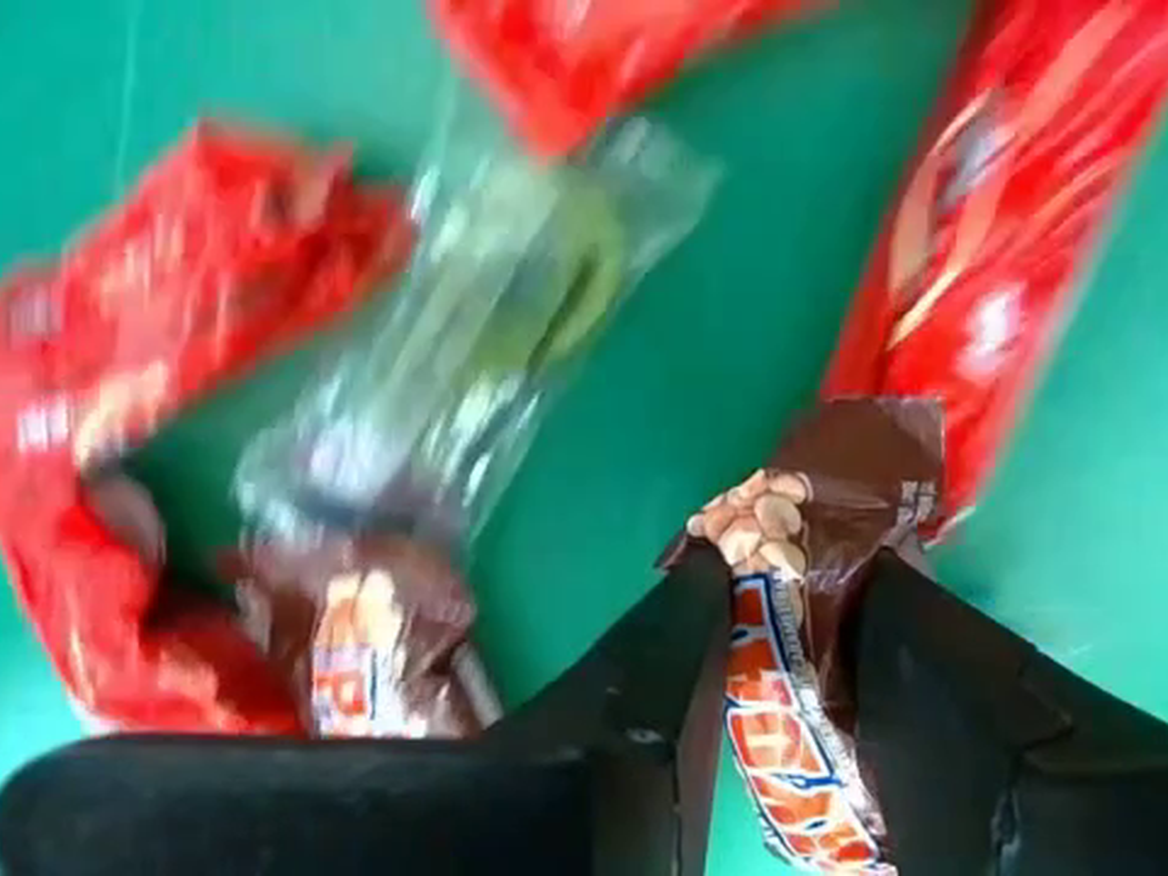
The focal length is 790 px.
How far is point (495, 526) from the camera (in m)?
0.13
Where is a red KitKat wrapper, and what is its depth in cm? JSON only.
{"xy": [1076, 64], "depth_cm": 9.6}
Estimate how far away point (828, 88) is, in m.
0.11
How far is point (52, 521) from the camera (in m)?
0.11
